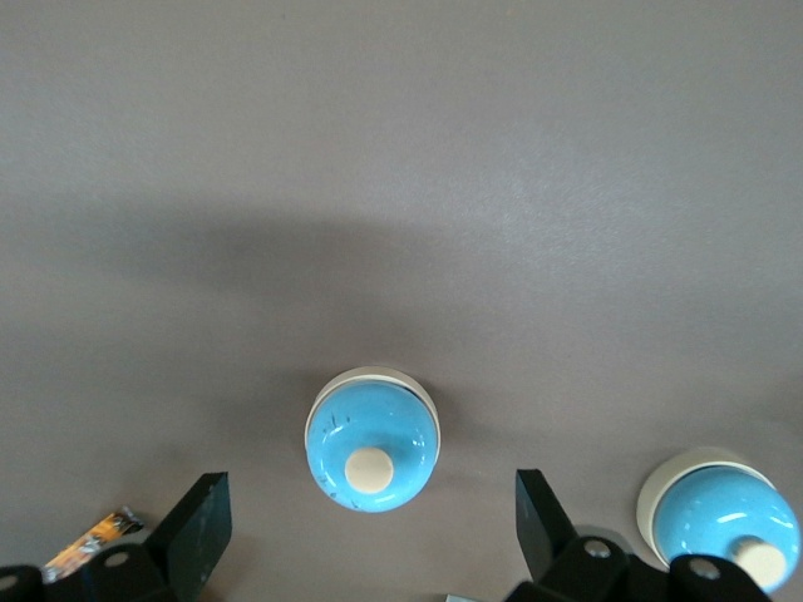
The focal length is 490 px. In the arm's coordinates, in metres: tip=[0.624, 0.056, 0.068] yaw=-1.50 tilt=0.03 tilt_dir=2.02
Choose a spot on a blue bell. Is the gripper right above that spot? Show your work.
Blue bell: at (373, 439)
Going straight down, the gripper lands at: (380, 433)
Error right in the image ~ -0.003 m
Error up in the image ~ -0.002 m
Image right, in the arm's axes = (cos(yaw), sin(yaw)) = (cos(-1.50), sin(-1.50)) = (0.071, -0.997)
Image up, in the arm's axes = (-sin(yaw), cos(yaw)) = (0.997, 0.071)
Move = error right * image right + error up * image up = -0.003 * (0.071, -0.997) + (-0.002) * (0.997, 0.071) = (-0.002, 0.003) m
New position = tip + move = (0.624, 0.056) + (-0.002, 0.003) = (0.622, 0.059) m
Length of the move = sqrt((-0.002)**2 + 0.003**2) = 0.004 m
Lined up (within 0.02 m)? 0.004 < 0.02, so yes
